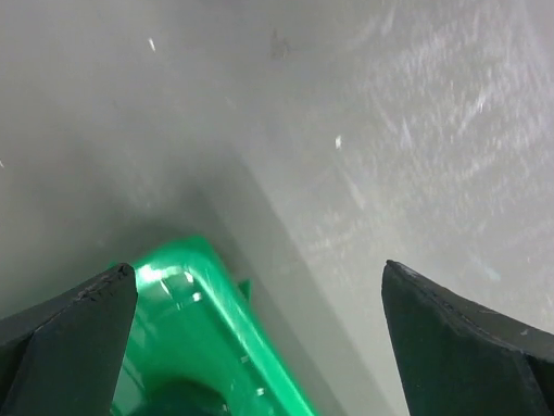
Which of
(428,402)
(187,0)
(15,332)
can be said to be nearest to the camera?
(15,332)

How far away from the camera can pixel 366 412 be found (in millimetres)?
279

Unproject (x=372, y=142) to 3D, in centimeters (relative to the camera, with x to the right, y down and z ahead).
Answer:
(5.0, -3.5, 22.9)

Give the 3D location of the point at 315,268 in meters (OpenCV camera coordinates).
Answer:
(0.022, 0.035, 0.248)

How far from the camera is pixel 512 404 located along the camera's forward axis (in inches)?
2.88

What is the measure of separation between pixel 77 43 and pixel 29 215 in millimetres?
98

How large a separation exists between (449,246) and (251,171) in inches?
4.78

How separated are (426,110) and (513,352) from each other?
17.3 centimetres

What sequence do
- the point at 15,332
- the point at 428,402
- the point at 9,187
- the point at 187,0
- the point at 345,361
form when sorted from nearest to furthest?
the point at 15,332 → the point at 428,402 → the point at 187,0 → the point at 9,187 → the point at 345,361

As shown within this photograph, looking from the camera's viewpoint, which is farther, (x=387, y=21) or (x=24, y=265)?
(x=24, y=265)

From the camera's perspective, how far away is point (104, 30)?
20.7 cm

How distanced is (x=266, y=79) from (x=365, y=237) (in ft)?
0.34

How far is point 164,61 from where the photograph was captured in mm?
213

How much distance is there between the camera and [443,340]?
3.93 inches

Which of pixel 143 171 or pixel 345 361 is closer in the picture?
pixel 143 171

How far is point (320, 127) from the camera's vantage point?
0.23 metres

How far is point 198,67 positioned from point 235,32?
1.00 inches

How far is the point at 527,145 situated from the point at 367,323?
133 mm

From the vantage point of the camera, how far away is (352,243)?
0.24 m

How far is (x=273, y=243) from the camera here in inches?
9.56

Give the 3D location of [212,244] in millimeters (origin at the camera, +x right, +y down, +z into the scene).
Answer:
(-37, 21, 241)

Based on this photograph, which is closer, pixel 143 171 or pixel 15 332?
pixel 15 332

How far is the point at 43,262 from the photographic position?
9.45 inches
